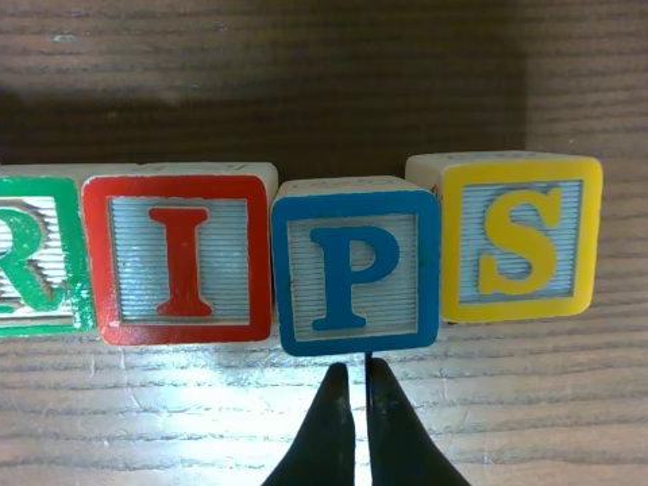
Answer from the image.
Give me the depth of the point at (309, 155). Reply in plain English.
The point at (309, 155) appears at a camera distance of 103 mm.
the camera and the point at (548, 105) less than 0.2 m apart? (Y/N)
Y
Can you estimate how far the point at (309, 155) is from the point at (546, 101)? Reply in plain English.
The point at (309, 155) lies at a distance from the point at (546, 101) of about 58 mm.
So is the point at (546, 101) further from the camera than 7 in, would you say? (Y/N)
N
